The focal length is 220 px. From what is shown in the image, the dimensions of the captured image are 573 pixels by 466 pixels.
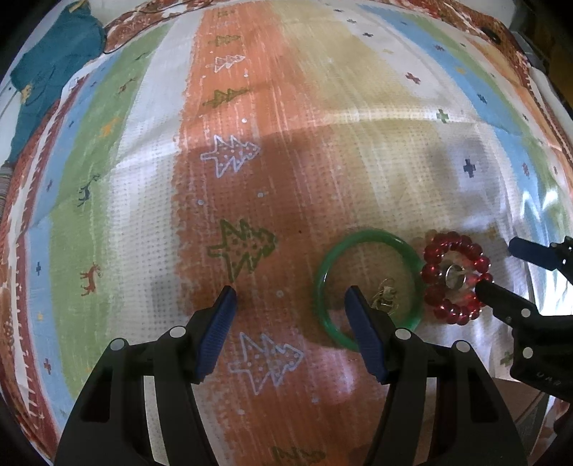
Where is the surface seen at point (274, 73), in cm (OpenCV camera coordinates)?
(-1.5, -15.1, 16.4)

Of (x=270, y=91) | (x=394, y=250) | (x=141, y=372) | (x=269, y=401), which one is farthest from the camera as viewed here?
(x=270, y=91)

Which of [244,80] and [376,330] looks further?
[244,80]

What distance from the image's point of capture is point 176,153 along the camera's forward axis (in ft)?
0.46

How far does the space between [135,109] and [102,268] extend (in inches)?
6.38

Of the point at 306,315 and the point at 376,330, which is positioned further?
the point at 306,315

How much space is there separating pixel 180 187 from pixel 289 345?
12.1 cm

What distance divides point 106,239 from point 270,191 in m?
0.13

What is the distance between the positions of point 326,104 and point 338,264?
125 millimetres

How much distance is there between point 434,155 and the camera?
0.455 ft

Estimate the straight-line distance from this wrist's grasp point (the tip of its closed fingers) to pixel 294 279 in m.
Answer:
0.01

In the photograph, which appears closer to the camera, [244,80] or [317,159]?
[317,159]

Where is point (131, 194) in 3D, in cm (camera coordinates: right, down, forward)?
(-12.0, -3.2, 13.2)

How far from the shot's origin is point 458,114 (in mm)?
150

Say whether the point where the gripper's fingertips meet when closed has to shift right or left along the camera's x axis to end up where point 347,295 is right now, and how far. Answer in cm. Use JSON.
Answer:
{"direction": "right", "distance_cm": 3.0}

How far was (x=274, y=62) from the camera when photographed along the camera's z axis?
0.17 m

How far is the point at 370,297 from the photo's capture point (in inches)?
4.68

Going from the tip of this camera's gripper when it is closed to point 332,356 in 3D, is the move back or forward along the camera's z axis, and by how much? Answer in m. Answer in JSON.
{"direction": "back", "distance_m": 0.020}

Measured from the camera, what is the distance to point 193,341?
0.236 ft

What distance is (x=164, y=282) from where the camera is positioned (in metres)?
0.12

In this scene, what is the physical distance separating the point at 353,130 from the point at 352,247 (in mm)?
87

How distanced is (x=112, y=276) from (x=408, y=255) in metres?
0.20

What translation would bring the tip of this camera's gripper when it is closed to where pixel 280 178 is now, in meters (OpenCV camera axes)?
(-0.006, -0.072, 0.006)

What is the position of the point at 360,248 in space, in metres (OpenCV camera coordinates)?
(0.041, 0.007, 0.126)

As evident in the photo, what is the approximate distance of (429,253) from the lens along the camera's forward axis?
114mm

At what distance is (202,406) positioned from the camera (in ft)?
0.31

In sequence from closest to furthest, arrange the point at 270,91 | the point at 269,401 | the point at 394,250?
the point at 269,401 → the point at 394,250 → the point at 270,91
